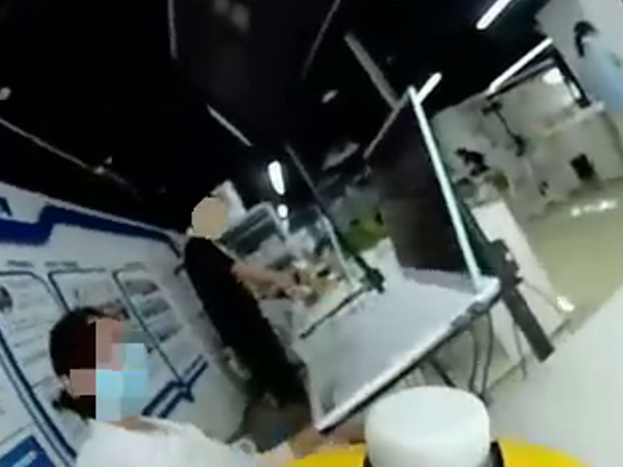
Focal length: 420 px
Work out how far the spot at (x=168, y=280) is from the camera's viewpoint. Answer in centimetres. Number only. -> 484.2
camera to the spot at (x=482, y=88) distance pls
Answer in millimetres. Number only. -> 4709
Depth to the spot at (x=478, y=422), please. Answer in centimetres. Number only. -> 9.1
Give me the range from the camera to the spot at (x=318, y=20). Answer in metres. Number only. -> 0.491
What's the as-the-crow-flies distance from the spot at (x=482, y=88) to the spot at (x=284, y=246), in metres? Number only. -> 3.045
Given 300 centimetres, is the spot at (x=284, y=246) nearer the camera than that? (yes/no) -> No
